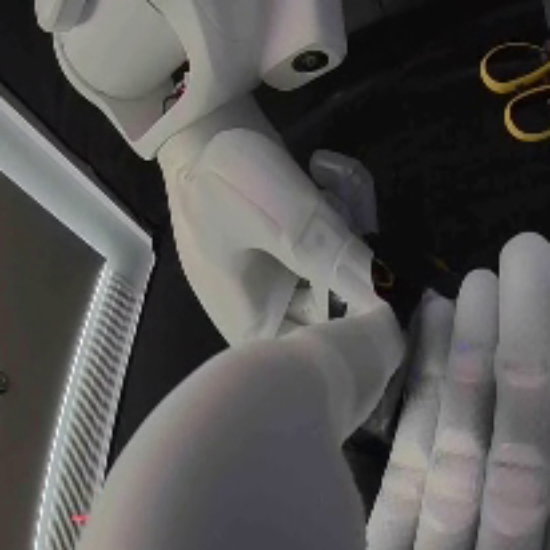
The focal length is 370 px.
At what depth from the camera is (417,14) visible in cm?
102.0

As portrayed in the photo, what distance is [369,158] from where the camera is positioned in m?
0.98

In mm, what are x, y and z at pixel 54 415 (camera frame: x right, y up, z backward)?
(-842, -367, -1202)

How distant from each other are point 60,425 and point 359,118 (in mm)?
1346

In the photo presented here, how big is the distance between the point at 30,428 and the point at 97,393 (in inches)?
11.81

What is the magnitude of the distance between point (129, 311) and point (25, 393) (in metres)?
0.55

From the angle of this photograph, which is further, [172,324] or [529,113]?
[172,324]

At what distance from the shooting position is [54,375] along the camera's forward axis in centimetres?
124.4

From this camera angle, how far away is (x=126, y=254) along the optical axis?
1640mm

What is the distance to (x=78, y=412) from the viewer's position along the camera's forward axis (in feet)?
4.20

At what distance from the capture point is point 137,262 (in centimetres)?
167.7

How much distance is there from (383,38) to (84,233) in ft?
4.21

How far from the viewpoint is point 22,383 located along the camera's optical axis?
3.739 ft

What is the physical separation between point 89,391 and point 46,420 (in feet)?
0.66

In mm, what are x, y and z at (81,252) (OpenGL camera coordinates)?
(-813, 111, -1459)

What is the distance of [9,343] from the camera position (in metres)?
1.14

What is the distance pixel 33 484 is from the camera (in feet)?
3.50

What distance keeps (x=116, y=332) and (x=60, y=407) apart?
359 mm

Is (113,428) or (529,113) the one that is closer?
(529,113)

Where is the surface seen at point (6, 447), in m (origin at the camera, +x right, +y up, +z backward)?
(-0.955, -0.404, -1.031)
